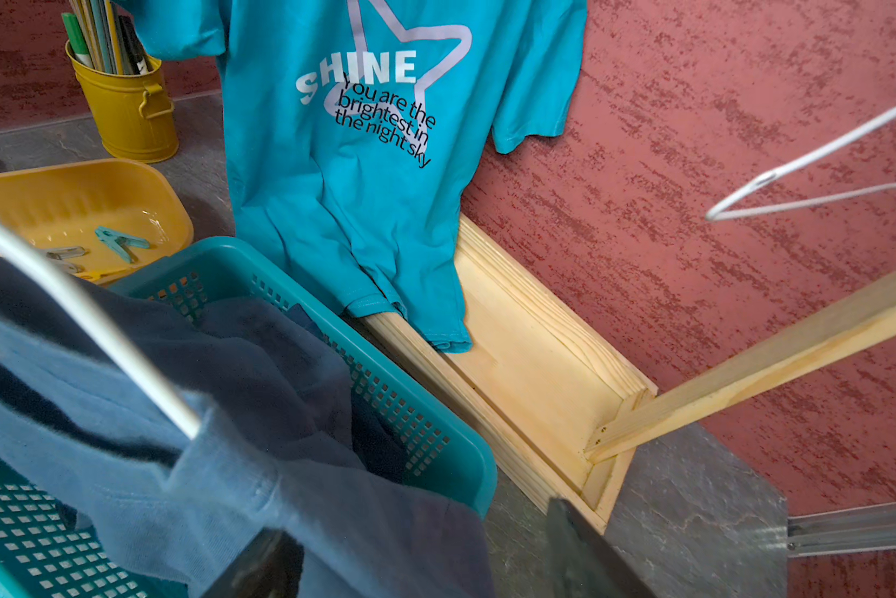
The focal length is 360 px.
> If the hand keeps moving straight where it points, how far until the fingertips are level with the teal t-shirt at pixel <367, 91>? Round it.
Roughly 0.43 metres ahead of the tips.
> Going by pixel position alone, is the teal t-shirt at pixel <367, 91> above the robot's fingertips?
Yes.
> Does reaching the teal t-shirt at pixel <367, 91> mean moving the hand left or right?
It's left for the teal t-shirt at pixel <367, 91>.
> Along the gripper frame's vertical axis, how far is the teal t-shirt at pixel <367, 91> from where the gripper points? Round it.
Go 0.12 metres up.
